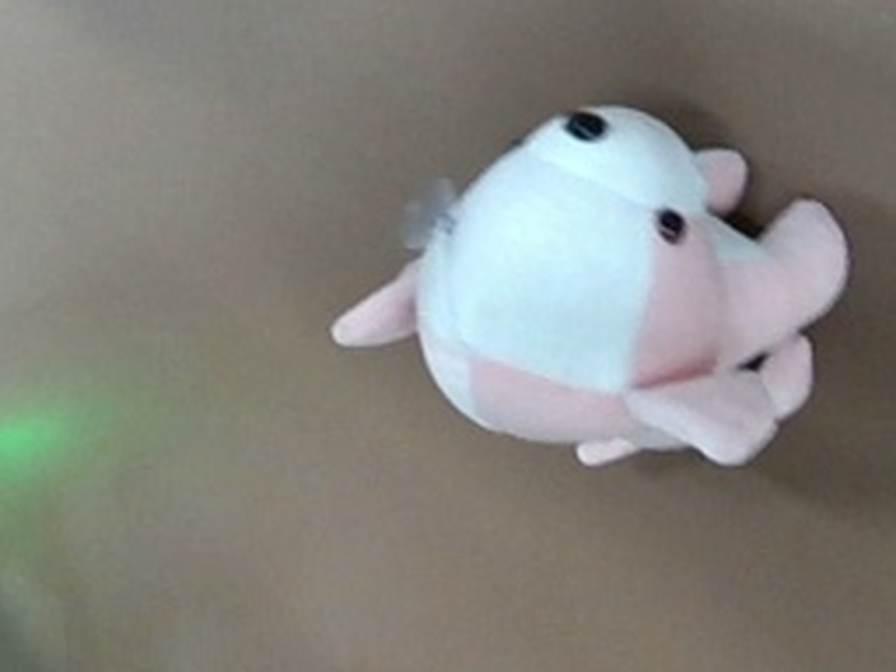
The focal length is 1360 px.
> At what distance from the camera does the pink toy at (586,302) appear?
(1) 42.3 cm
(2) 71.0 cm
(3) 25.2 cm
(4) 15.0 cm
1
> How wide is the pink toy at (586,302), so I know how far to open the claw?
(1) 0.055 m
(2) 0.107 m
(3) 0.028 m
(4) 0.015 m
2
